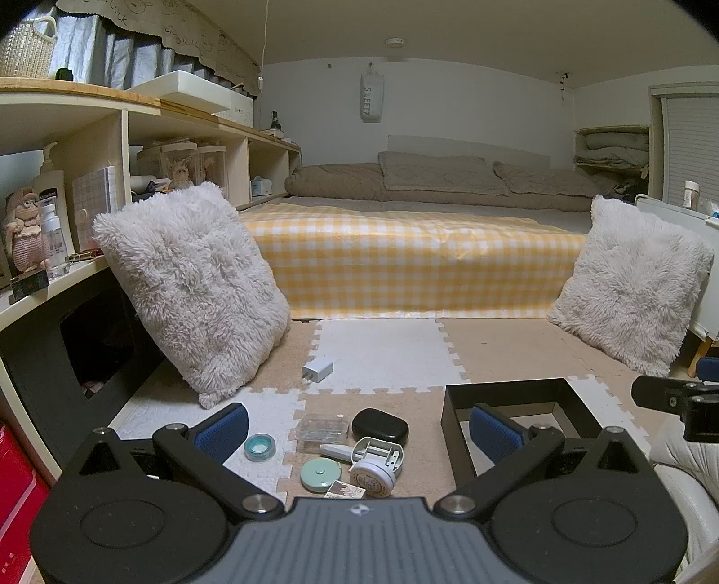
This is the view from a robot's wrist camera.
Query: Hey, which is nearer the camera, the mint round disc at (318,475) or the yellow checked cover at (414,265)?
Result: the mint round disc
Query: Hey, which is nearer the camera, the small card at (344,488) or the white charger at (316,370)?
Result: the small card
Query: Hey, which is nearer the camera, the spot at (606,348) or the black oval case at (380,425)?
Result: the black oval case at (380,425)
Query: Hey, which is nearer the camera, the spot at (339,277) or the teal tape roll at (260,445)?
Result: the teal tape roll at (260,445)
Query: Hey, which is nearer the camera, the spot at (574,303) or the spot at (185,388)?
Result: the spot at (185,388)
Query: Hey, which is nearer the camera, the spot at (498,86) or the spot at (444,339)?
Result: the spot at (444,339)
